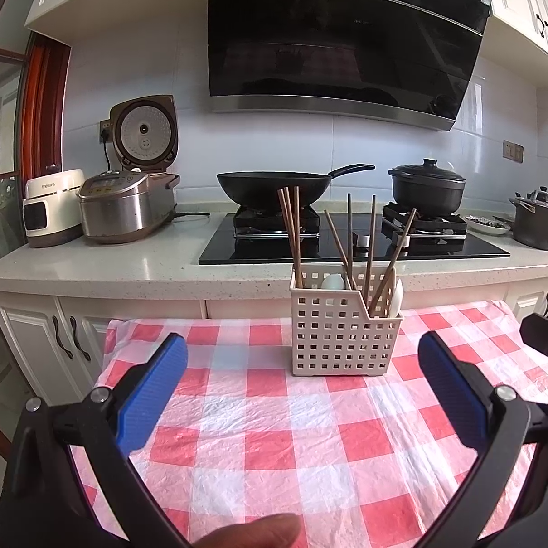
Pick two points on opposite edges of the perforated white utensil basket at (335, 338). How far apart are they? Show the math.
Real span ≈ 14.2 cm
Edges: (291, 320), (401, 319)
Span in the image = √((401 − 291)² + (320 − 319)²) = 110 px
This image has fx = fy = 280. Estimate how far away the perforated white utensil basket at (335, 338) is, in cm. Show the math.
Depth = focal length × real span / span in the image = 280 × 14.2 / 110 = 36.1 cm
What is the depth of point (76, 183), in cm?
65.2
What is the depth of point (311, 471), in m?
0.24
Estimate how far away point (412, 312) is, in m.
0.56
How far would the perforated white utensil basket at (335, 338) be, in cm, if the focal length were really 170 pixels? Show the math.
Depth = focal length × real span / span in the image = 170 × 14.2 / 110 = 21.9 cm
